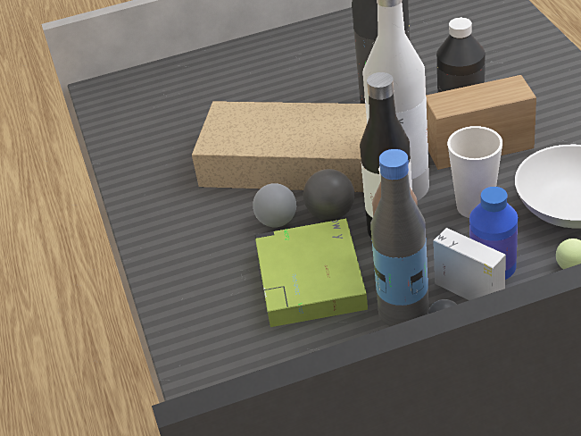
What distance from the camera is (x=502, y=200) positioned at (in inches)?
48.32

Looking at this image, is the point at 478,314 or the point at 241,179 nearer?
the point at 478,314

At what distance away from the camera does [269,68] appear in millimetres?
1690

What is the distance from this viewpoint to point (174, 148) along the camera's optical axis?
5.127 ft

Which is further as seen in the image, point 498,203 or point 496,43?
point 496,43

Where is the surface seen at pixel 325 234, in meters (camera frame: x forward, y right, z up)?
(1.346, 0.044, -0.021)

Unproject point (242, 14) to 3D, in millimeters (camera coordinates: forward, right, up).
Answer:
(1743, -78, 328)

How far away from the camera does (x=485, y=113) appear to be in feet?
4.631

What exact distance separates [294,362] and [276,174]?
29.16 inches

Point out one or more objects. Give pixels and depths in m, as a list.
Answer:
- box [278,144]: 1.447 m
- bottle [496,225]: 1.237 m
- ball [328,195]: 1.362 m

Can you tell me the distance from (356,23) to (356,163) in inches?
7.58

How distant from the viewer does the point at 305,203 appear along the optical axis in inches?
54.60

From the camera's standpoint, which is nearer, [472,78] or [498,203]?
[498,203]

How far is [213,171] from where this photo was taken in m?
1.466

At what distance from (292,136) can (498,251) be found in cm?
36.2

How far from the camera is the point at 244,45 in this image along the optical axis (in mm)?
1749

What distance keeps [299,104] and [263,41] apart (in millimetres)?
279

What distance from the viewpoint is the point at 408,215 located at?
1.152 metres
